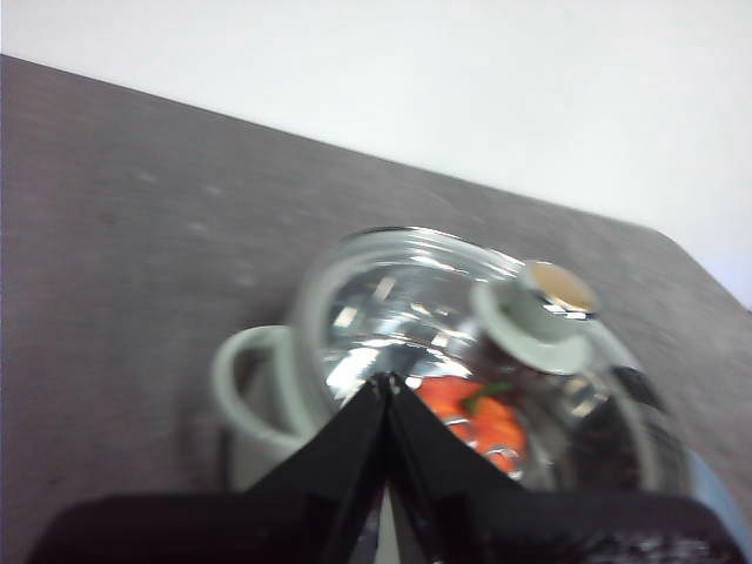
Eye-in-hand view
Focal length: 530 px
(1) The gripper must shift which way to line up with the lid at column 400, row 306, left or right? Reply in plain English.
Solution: With respect to the fingers, the lid at column 400, row 306 is located on the right.
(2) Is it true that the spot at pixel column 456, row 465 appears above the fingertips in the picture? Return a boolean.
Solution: False.
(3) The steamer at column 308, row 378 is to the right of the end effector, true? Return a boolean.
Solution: False
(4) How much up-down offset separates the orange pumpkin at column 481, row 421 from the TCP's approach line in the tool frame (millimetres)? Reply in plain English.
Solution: The TCP, moving up or down in the tool frame to center on the orange pumpkin at column 481, row 421, needs to go 123 millimeters down.
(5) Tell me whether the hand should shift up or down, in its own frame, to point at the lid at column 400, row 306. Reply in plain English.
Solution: To aim directly at the lid at column 400, row 306, the end effector must shift, in its own frame, down.
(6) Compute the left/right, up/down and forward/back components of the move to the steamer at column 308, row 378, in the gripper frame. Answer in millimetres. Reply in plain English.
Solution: The TCP reaches the steamer at column 308, row 378 after a tool-frame translation of 35 millimeters left, 56 millimeters down and 100 millimeters forward.
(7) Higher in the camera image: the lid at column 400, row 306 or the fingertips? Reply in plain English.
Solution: In the camera image, the lid at column 400, row 306 appears higher than the fingertips.
